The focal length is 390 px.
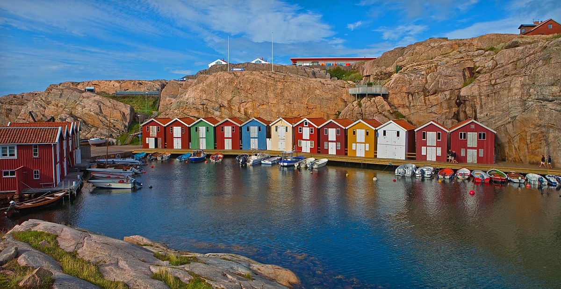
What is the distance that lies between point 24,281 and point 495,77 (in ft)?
181

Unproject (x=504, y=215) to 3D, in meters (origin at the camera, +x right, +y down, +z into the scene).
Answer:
(15.73, 4.99, 27.34)

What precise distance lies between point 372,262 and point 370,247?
1.91 meters

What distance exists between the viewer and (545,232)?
937 inches

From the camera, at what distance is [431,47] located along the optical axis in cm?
6619

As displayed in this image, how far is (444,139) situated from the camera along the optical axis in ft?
148

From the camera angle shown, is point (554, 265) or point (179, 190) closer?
point (554, 265)

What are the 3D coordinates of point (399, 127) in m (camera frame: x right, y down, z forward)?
(14.33, -2.03, 47.09)

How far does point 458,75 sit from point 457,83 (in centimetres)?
125

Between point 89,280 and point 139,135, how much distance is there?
61.4 meters

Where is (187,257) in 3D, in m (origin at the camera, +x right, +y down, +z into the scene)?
(-3.91, 4.77, 16.34)

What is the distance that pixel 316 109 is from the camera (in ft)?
232

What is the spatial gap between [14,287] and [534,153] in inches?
1881

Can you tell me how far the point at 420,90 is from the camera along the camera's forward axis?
6059 cm

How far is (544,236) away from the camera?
2305cm

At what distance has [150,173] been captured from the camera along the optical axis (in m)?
44.9

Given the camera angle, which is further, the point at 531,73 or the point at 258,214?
the point at 531,73

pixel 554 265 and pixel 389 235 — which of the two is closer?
pixel 554 265

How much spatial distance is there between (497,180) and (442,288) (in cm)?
2541

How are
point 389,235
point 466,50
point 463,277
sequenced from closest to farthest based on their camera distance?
point 463,277
point 389,235
point 466,50

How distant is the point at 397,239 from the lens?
22.6 meters

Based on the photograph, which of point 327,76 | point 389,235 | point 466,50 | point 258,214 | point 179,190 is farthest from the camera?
point 327,76

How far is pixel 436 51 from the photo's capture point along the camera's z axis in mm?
65312
